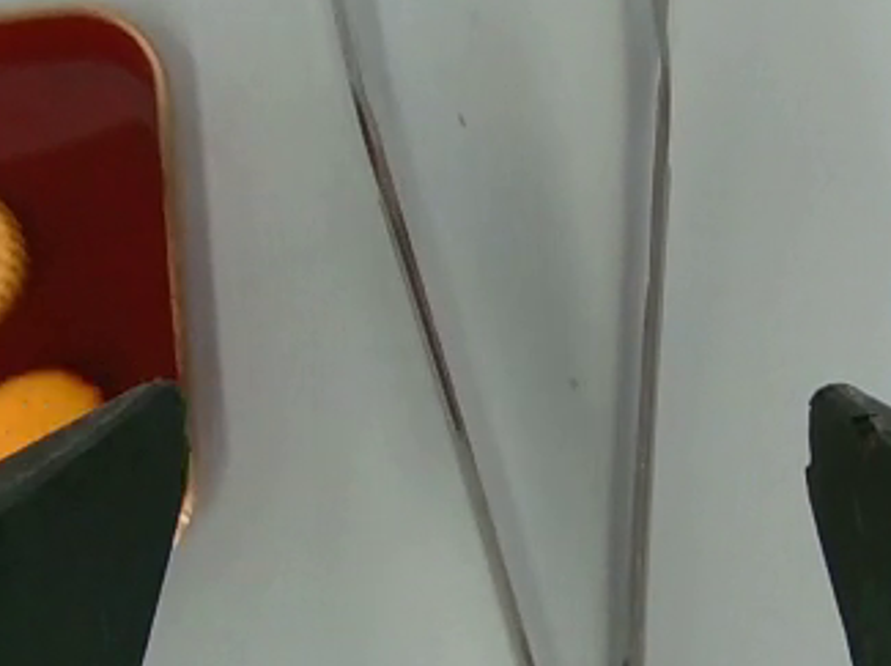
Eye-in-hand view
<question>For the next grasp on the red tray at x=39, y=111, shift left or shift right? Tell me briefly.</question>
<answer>Left, as far as I can tell.</answer>
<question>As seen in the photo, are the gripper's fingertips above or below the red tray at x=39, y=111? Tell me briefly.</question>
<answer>In the photo, the gripper's fingertips are below the red tray at x=39, y=111.</answer>
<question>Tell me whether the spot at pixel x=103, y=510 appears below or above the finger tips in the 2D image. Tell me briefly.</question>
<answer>In the 2D image, the spot at pixel x=103, y=510 is below the finger tips.</answer>
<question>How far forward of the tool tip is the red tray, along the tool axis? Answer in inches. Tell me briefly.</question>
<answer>Approx. 7 in.</answer>
